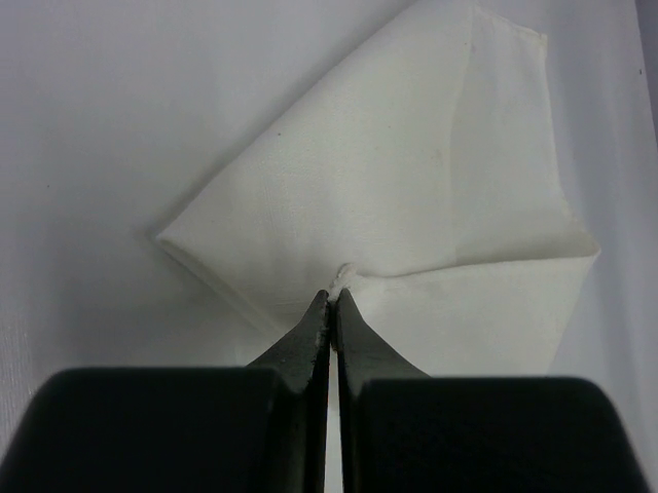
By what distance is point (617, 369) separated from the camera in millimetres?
379

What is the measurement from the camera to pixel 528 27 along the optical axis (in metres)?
0.338

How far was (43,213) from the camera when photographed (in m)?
0.118

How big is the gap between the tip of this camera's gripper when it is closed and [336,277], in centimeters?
2.8

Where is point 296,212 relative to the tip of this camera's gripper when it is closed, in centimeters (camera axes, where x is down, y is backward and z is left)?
(-3.4, -2.2, 1.4)

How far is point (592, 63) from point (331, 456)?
1.617ft

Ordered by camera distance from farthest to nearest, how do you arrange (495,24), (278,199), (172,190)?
(495,24)
(278,199)
(172,190)

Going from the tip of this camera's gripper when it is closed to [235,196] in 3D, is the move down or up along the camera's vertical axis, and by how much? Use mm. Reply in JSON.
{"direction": "up", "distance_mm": 39}

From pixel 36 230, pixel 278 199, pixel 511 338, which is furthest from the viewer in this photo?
pixel 511 338

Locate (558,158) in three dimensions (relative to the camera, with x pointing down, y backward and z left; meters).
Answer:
(-0.078, -0.346, -0.194)

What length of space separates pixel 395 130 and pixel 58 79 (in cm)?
15.0

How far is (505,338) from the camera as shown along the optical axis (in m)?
0.251

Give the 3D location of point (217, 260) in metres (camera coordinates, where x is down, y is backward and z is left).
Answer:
(0.004, -0.149, 0.043)

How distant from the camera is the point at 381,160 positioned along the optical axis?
0.680 feet

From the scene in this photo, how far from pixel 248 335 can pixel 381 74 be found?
0.151 m

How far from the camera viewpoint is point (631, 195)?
460mm

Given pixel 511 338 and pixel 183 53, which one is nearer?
pixel 183 53

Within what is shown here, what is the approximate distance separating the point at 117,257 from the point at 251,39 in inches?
4.13

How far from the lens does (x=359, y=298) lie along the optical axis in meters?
0.185

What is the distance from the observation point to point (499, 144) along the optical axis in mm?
283

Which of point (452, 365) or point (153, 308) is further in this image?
point (452, 365)

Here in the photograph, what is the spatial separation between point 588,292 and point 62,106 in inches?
15.57

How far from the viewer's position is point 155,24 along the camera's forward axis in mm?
145

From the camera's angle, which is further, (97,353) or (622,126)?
(622,126)

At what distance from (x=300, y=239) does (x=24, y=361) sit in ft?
0.330

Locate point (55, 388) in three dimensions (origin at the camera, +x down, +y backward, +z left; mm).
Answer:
(12, -34, 24)

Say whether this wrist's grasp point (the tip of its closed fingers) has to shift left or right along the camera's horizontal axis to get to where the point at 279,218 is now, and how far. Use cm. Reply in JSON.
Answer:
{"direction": "left", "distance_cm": 2.1}
